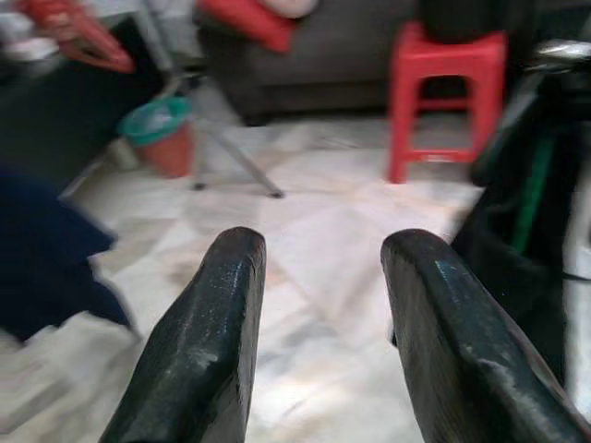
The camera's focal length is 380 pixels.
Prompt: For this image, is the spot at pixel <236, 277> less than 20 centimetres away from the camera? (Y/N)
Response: Y.

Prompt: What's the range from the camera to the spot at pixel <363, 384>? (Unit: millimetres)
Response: 881 millimetres.

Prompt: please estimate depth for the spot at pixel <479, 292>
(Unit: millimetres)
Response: 66 millimetres.

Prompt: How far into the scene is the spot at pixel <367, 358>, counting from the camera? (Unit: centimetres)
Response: 91.5 centimetres.

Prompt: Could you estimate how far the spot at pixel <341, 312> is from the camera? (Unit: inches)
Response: 39.4 inches.

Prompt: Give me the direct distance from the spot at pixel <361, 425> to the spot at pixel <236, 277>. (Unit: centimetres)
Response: 89.6 centimetres.

